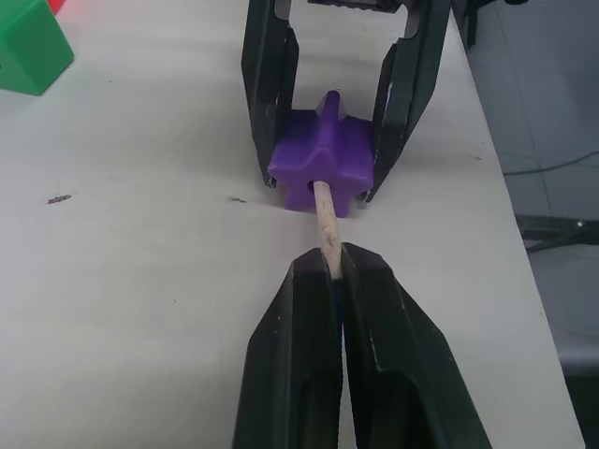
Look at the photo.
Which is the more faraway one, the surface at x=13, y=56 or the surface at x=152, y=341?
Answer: the surface at x=13, y=56
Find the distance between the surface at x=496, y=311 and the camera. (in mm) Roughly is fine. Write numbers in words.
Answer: one hundred fifteen millimetres
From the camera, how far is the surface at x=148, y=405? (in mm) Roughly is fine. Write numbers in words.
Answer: ninety-seven millimetres
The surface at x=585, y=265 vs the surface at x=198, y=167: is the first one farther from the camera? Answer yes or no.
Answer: yes
